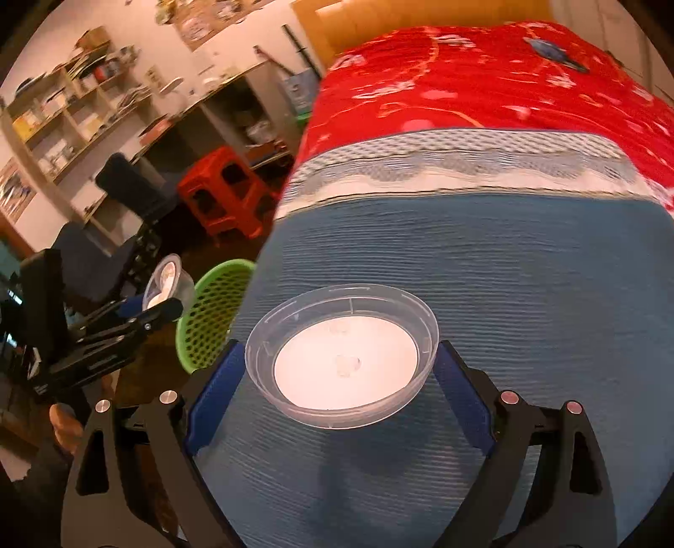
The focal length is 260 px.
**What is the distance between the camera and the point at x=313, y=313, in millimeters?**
150

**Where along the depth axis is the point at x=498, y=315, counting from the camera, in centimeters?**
18.3

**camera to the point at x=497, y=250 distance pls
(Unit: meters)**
0.216

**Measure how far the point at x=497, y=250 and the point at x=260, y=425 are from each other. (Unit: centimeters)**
27.5

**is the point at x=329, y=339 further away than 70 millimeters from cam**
Yes.

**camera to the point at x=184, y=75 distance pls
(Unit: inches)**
50.8

